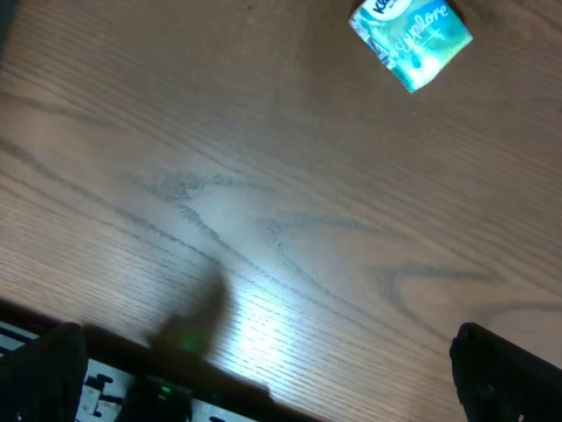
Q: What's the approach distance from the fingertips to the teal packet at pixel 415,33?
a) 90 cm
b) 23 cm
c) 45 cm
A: b
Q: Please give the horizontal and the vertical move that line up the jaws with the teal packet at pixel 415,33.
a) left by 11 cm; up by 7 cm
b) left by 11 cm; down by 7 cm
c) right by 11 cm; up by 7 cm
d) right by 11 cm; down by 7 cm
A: c
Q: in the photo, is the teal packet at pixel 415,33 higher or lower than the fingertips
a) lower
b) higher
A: b
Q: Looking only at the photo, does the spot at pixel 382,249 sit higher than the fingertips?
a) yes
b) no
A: a
